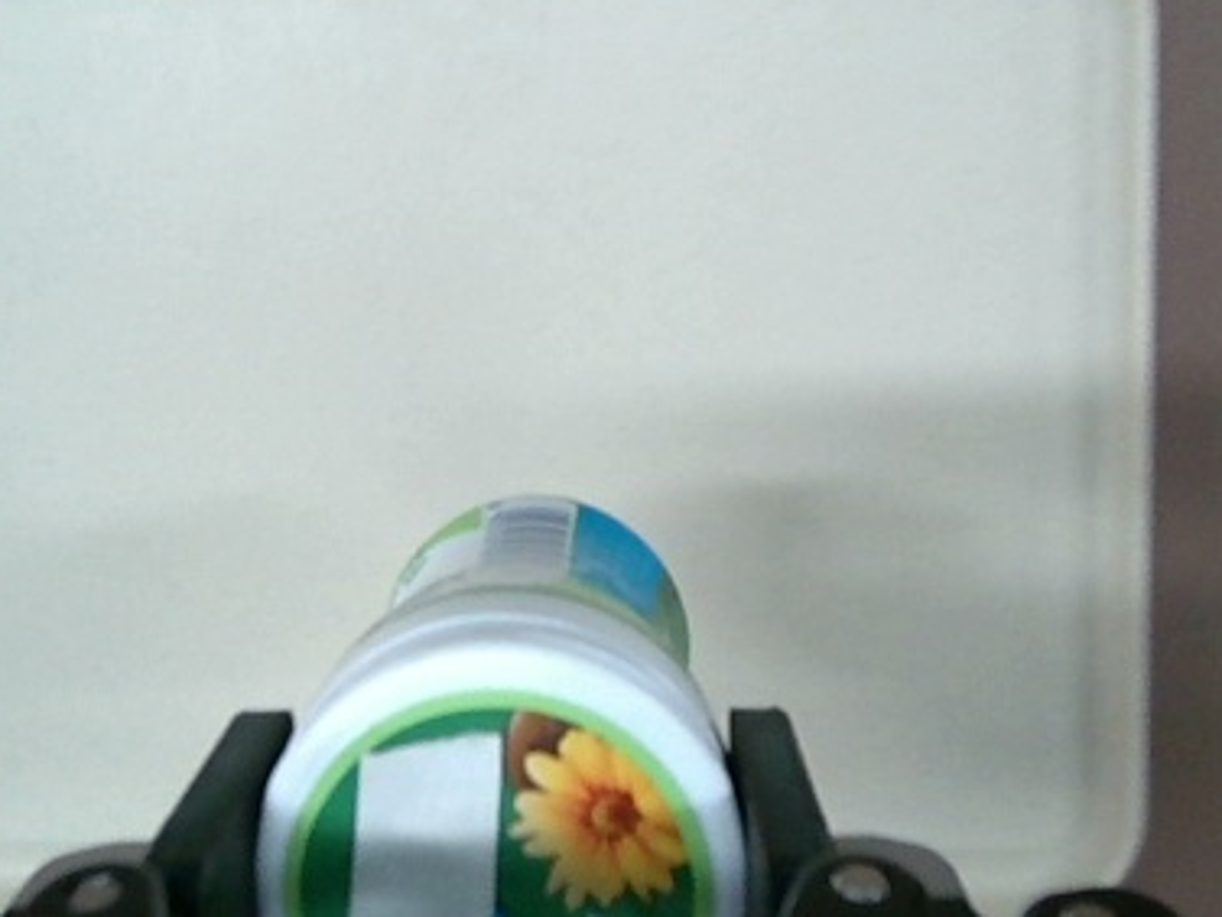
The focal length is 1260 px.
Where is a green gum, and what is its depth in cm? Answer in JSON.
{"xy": [505, 847], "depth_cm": 12.9}
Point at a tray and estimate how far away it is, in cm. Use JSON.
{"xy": [125, 291], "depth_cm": 33.8}
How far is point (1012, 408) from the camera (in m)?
0.322
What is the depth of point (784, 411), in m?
0.327
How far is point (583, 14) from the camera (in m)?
0.319
